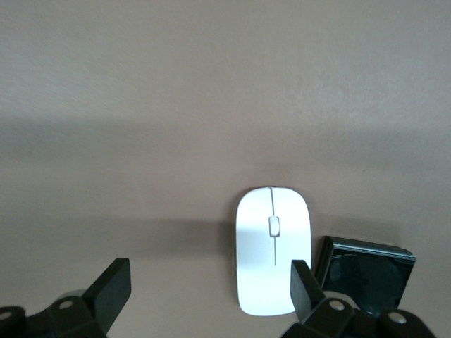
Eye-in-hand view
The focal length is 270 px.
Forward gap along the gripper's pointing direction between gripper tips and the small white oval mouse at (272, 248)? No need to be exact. Approx. 4 centimetres.
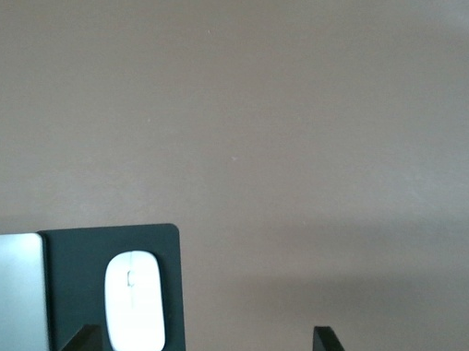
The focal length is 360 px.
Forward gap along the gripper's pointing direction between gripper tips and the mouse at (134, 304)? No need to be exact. Approx. 21 centimetres.
